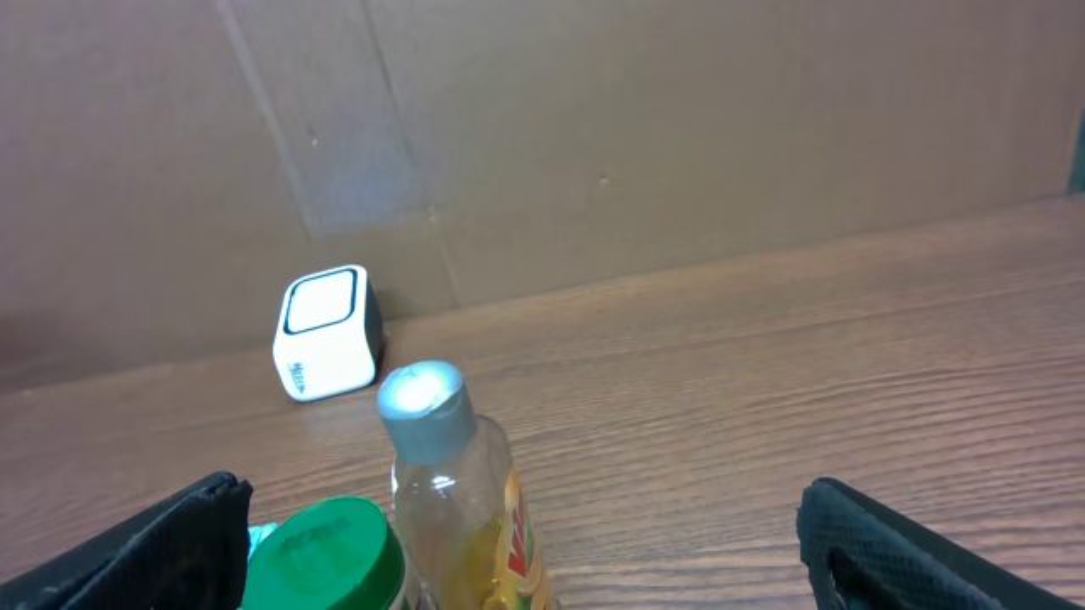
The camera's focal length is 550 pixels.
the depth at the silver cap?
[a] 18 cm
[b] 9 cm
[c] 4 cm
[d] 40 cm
a
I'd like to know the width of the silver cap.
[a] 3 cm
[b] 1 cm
a
